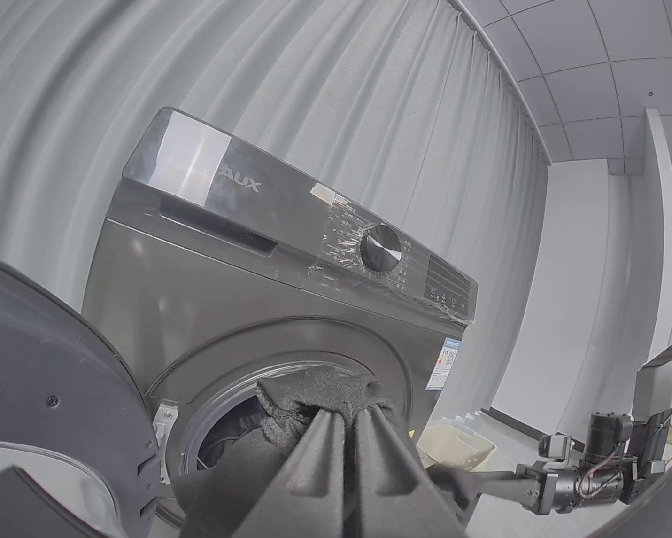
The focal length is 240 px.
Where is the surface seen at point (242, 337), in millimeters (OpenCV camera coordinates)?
(-106, 77, 260)

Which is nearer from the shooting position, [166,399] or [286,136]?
[166,399]

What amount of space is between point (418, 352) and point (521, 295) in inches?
88.77

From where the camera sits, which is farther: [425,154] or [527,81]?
[527,81]

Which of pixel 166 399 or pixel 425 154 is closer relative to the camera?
pixel 166 399

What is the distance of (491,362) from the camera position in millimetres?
1807

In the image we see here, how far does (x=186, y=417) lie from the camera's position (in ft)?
0.770

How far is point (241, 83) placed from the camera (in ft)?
2.149

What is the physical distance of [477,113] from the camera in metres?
1.334

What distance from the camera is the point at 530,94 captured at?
5.300 ft

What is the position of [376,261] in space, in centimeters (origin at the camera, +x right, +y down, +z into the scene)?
(5.1, -1.0, 30.1)

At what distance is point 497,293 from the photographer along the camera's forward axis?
5.405 ft

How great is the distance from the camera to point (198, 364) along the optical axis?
0.239 metres

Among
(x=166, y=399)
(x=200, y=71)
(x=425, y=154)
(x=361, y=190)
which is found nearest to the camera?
(x=166, y=399)

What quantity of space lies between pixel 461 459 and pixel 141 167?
50.54 inches

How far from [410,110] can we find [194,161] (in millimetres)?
1185

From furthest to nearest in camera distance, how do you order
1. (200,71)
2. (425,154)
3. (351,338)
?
(425,154)
(200,71)
(351,338)

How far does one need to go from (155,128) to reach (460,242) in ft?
4.685

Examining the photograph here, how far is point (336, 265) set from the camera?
285 millimetres

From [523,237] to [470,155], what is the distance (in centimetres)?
108.7

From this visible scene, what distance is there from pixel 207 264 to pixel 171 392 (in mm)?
155

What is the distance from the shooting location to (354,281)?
0.307 meters

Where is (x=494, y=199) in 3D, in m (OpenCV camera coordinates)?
(1.116, -0.495, 1.491)
